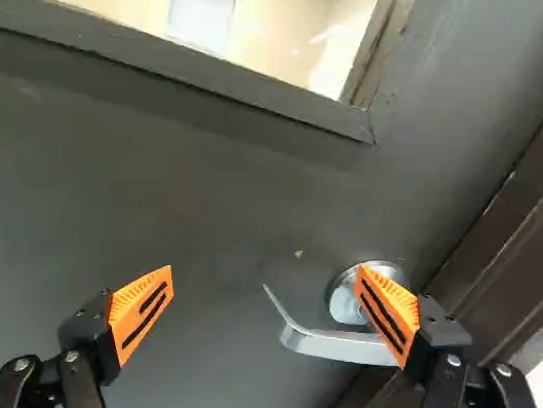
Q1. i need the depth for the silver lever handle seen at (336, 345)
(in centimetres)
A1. 18.6

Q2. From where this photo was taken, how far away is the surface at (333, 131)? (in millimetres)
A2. 180

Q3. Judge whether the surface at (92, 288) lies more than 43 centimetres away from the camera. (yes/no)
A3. no

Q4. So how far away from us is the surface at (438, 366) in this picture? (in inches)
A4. 4.0

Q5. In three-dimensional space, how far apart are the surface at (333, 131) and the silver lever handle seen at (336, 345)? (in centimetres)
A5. 16.1

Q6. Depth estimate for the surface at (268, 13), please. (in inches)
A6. 6.5

